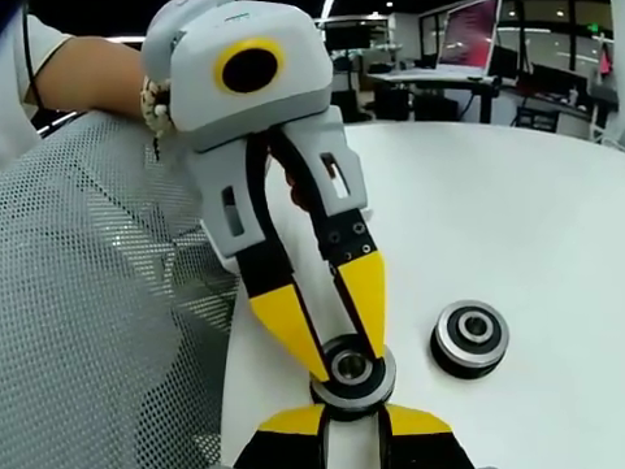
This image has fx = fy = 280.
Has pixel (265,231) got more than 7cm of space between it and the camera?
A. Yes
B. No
A

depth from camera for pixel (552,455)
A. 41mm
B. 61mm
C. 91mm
B

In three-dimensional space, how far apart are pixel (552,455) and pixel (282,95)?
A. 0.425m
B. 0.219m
B

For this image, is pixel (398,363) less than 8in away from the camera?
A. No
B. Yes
B

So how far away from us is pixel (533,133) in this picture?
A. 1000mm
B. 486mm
B

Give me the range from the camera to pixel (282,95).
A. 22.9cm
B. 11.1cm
B

